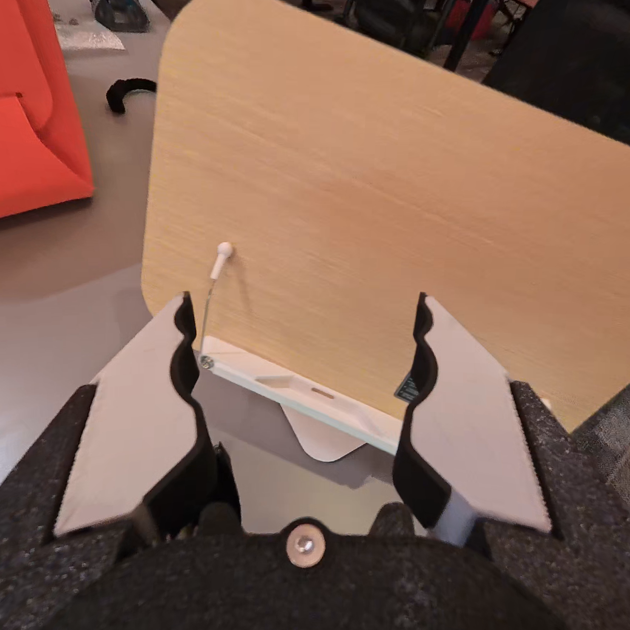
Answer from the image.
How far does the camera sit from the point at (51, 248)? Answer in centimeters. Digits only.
43.4
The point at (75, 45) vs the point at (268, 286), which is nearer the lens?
point at (268, 286)
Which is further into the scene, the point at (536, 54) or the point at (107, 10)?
point at (107, 10)
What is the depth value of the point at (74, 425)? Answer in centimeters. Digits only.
7.4
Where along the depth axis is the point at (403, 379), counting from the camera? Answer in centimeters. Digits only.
26.0
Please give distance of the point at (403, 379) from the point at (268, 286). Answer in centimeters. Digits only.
12.3
